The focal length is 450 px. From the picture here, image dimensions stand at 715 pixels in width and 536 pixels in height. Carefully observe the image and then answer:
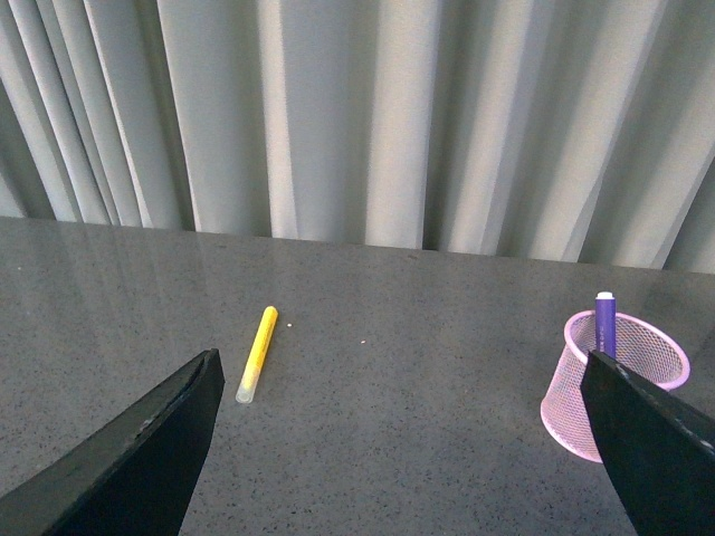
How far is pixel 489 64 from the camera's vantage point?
0.531 m

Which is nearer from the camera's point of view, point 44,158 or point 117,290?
point 117,290

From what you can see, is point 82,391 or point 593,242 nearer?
point 82,391

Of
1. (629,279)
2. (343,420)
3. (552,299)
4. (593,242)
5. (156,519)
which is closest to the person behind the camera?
(156,519)

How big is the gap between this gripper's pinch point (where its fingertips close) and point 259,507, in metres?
0.280

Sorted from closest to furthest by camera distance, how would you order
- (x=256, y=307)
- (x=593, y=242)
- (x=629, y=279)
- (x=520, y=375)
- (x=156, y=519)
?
(x=156, y=519) → (x=520, y=375) → (x=256, y=307) → (x=629, y=279) → (x=593, y=242)

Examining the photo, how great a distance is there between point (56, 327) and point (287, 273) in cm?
27.2

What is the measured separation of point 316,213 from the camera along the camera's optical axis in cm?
65.8

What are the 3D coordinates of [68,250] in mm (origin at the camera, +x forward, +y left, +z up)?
(632, 413, 35)

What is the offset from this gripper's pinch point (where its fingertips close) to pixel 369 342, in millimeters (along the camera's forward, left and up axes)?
(384, -4, -52)

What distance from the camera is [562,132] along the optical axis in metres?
0.590

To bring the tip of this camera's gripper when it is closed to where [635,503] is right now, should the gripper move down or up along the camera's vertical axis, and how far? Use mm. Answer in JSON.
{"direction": "down", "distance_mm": 22}

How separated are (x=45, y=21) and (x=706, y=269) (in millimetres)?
976

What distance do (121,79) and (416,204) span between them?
0.417 m

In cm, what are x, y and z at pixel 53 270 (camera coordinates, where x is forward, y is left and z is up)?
(58.8, 40.5, 0.6)

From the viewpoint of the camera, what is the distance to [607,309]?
36.3cm

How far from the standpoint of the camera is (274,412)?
39.9 centimetres

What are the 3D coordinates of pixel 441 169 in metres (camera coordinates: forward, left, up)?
(0.633, -0.120, 0.150)

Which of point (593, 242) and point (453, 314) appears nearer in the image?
point (453, 314)

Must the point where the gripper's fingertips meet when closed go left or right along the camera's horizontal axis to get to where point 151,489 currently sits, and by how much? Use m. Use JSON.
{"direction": "left", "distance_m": 0.043}

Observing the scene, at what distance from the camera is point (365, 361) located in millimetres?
461

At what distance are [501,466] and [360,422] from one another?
12.2 cm

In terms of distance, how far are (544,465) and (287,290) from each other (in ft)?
1.126

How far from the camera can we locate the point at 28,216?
73.1cm

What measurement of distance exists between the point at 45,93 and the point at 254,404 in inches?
19.77

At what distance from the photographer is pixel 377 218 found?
0.658m

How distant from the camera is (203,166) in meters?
0.623
